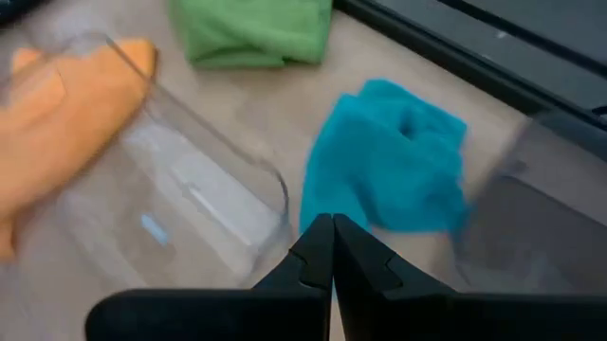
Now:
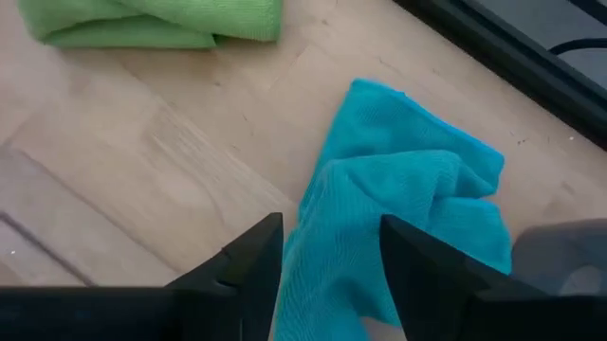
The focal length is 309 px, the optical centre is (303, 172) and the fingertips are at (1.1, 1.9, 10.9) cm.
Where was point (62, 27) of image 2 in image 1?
[204, 54]
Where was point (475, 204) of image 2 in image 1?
[436, 136]
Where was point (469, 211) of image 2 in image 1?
[432, 139]
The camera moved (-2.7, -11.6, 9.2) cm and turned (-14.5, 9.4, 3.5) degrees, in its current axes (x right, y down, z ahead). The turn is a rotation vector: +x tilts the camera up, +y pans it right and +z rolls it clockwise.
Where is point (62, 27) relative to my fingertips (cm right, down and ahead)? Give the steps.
Same point in image 1: (204, 54)
Lens distortion: small
Without the rotation = (204, 54) rotated by (14.5, -9.4, -3.5) degrees = (112, -52)
Shift in y = -52 - 27 = -79 px
Pixels from centre = -52 - 172 = -224 px
Depth = (focal length * move down - pixels from centre * move ahead) / shift = (309 * (-11.6) - (-224) * 9.2) / (-79) = (-3584.4 - (-2060.8)) / (-79) = -1523.6 / (-79) = 19.3 cm
Right of the camera ≈ -15.4 cm
Down from the camera ≈ -9.1 cm
From the fingertips = (right, down, depth) - fingertips = (-15.4, -9.1, 19.3) - (1.1, 1.9, 10.9) = (-16.5, -11.0, 8.4) cm
If I closed now, would that point be between the fingertips? no
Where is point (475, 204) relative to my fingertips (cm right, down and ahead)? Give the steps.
Same point in image 1: (436, 136)
Lens distortion: small
Without the rotation = (436, 136) rotated by (14.5, -9.4, -3.5) degrees = (381, 50)
Shift in y = 50 - 204 = -154 px
Pixels from centre = 50 - 172 = -122 px
Depth = (focal length * move down - pixels from centre * move ahead) / shift = (309 * (-11.6) - (-122) * 9.2) / (-154) = (-3584.4 - (-1122.4)) / (-154) = -2462 / (-154) = 16.0 cm
Right of the camera = (x - centre x) * depth / focal length = (475 - 303) * 16.0 / 309 = 8.9 cm
Down from the camera = (y - centre y) * depth / focal length = (204 - 172) * 16.0 / 309 = 1.7 cm
From the fingertips = (right, down, depth) - fingertips = (8.9, 1.7, 16.0) - (1.1, 1.9, 10.9) = (7.8, -0.2, 5.1) cm
If I closed now, would that point be between the fingertips? no
